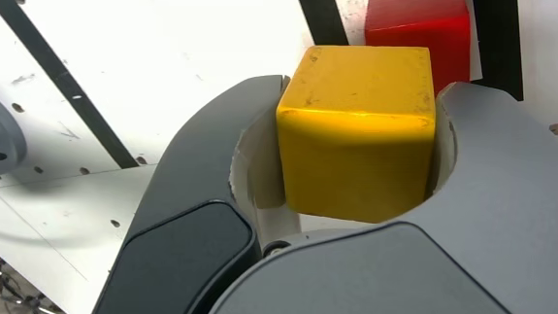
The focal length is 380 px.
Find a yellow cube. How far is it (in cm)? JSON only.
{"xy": [355, 110], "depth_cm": 9.3}
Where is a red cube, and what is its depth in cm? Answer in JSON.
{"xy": [428, 17], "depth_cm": 14.8}
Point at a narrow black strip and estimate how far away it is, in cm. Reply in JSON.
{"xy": [62, 83], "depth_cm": 26.4}
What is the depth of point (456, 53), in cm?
14.9
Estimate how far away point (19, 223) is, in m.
0.400
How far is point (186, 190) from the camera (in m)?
0.078
